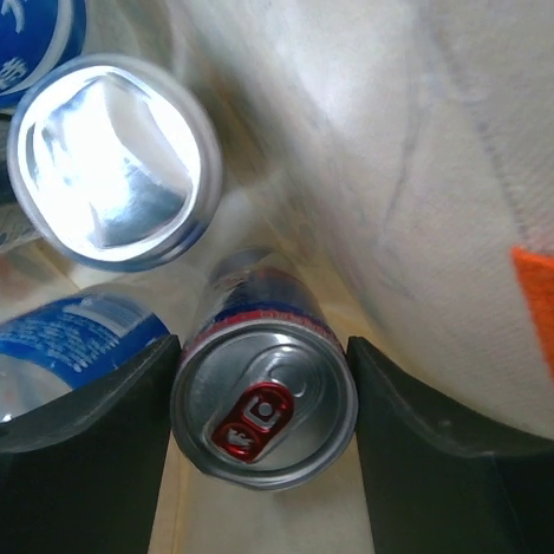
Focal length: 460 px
Give your best guess for how wide the beverage at (112, 144) is. (in mm)

approximately 54 millimetres

Estimate the real-world distance between the silver red-tabbed drink can at (265, 404) and the beverage at (112, 144). (in mm)

approximately 76 millimetres

How far is the beverage at (112, 144) from me, looking through this camera, in mm?

approximately 114 millimetres

Depth estimate for the silver red-tabbed drink can at (265, 404), please. (in mm)

approximately 119 millimetres

